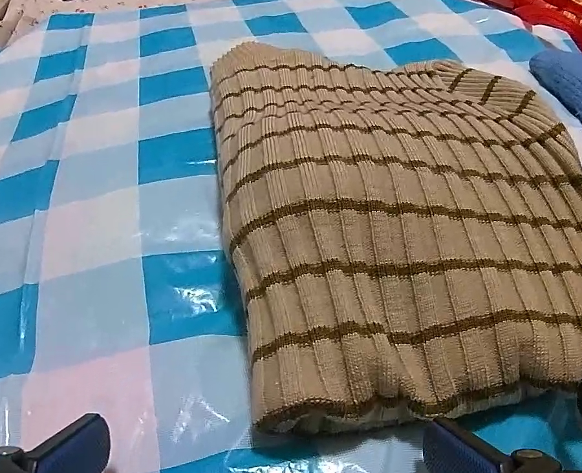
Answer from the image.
Distance to the blue-and-white checked plastic sheet at 3,222 exceeds distance to point 401,273 by how much? Approx. 8.2 cm.
Who is nearer to the camera, point 374,340 or point 119,377? Point 374,340.
Okay, point 511,55 versus point 302,459: which one's closer to the camera? Point 302,459.
Quick one: depth of point 286,370? Approx. 14.8 cm.
distance from camera to point 148,465? Approx. 14.7 cm.
